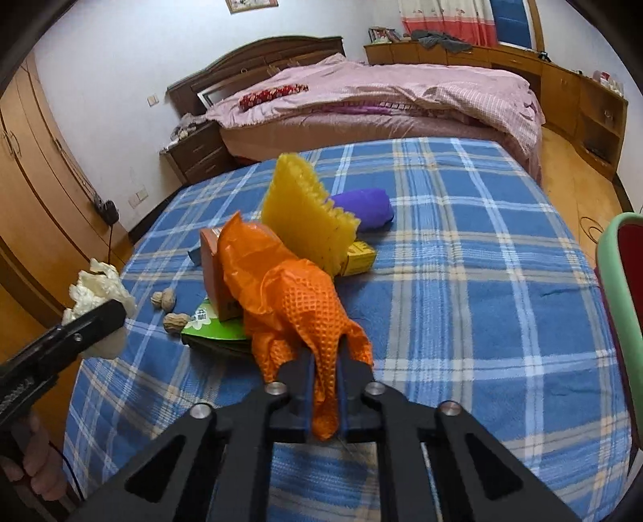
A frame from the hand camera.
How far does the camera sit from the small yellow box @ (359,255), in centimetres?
15.6
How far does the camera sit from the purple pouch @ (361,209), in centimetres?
17.0
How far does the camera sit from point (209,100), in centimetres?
147.2
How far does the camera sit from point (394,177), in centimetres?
24.0
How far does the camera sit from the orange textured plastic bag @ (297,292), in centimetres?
11.1
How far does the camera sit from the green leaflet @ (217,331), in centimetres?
13.8
